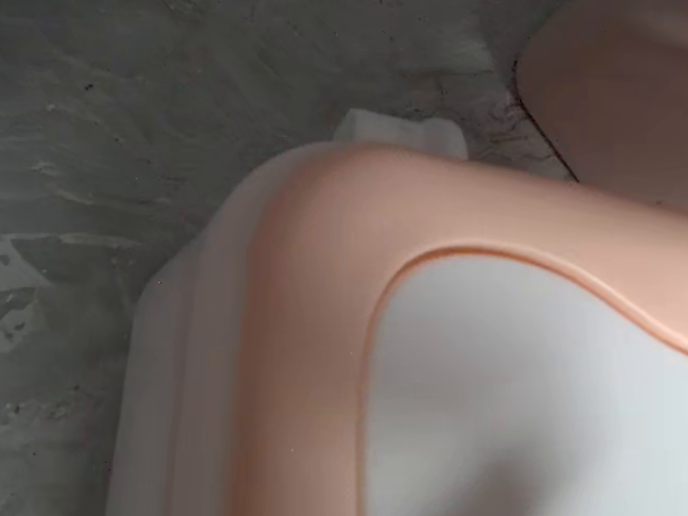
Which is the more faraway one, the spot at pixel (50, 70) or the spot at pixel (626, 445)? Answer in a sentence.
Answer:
Looking at the spot at pixel (50, 70) and the spot at pixel (626, 445), the one further back is the spot at pixel (50, 70).
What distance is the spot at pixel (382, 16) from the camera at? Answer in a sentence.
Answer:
The camera depth at the spot at pixel (382, 16) is 29.0 cm.
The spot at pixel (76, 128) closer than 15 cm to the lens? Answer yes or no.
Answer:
no
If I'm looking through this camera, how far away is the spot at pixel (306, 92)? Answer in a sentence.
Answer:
Relative to the camera, the spot at pixel (306, 92) sits at a depth of 27.4 cm.
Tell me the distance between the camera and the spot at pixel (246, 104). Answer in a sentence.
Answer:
From the lens, the spot at pixel (246, 104) is about 26.4 cm away.
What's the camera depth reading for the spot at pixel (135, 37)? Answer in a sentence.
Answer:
Along the camera's viewing axis, the spot at pixel (135, 37) is 25.1 cm out.
